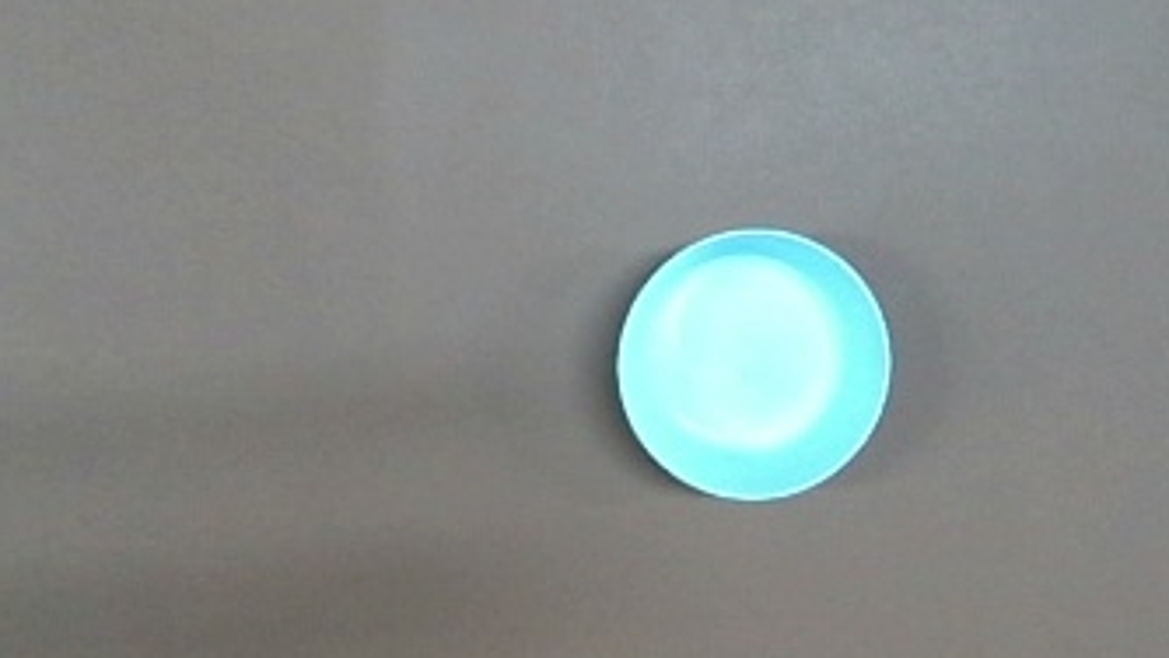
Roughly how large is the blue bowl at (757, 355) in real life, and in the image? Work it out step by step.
Real span ≈ 12.2 cm
Edge pixels: (621, 365), (890, 365)
Apparent span = 890 - 621 = 269 px
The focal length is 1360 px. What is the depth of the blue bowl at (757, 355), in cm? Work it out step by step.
Distance = focal length · real span / apparent span = 1360 · 12.2 / 269 = 61.7 cm
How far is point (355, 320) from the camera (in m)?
0.643
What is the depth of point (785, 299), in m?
0.631
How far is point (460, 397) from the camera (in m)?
0.646
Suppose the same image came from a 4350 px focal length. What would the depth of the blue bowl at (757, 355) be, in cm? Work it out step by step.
Distance = focal length · real span / apparent span = 4350 · 12.2 / 269 = 197.3 cm
